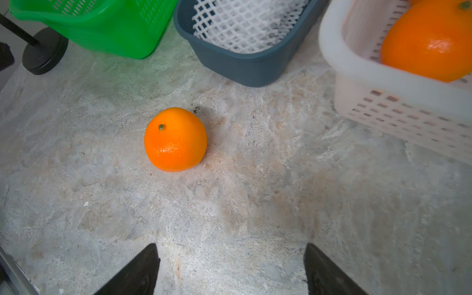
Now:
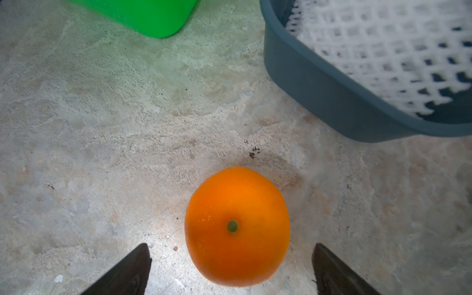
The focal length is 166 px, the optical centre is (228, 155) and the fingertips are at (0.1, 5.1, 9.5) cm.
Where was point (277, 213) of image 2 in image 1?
[191, 123]
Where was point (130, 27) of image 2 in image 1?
[126, 56]
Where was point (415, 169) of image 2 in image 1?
[296, 97]
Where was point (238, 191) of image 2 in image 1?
[166, 113]
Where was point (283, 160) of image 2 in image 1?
[214, 110]
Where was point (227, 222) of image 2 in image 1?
[159, 126]
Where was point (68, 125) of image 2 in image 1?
[93, 117]
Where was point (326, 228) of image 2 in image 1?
[241, 144]
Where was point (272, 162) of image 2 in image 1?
[207, 112]
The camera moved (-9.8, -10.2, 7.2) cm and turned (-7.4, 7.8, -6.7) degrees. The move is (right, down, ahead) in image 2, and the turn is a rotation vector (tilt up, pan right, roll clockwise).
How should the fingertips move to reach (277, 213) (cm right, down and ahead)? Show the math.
Match in image 1: (191, 123)
Lens distortion: small
With the camera's turn undone = (191, 123) rotated by (7.4, -7.8, 6.7) degrees = (170, 92)
Parallax in y = 92 − 213 = -121 px
Pixels from centre = 92 − 155 = -63 px
Depth = (focal length × move down − pixels from centre × move ahead) / parallax = (166 × (-10.2) − (-63) × 7.2) / (-121) = (-1693.2 − (-453.6)) / (-121) = -1239.6 / (-121) = 10.2 cm
Right of the camera ≈ 3.0 cm
Down from the camera ≈ 3.3 cm
Offset = (right, down, depth) − fingertips = (3.0, 3.3, 10.2) − (0.1, 5.1, 9.5) = (2.9, -1.8, 0.7) cm
Between the fingers? maybe
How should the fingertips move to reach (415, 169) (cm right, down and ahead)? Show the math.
Match in image 1: (296, 97)
Lens distortion: small
With the camera's turn undone = (296, 97) rotated by (7.4, -7.8, 6.7) degrees = (281, 83)
Parallax in x = 281 − 415 = -134 px
Pixels from centre = 281 − 228 = 53 px
Depth = (focal length × move right − pixels from centre × move ahead) / parallax = (166 × (-9.8) − 53 × 7.2) / (-134) = (-1626.8 − 381.6) / (-134) = -2008.4 / (-134) = 15.0 cm
Right of the camera ≈ 17.0 cm
Down from the camera ≈ 1.1 cm
Offset = (right, down, depth) − fingertips = (17.0, 1.1, 15.0) − (0.1, 5.1, 9.5) = (16.9, -4.0, 5.5) cm
Between the fingers? no
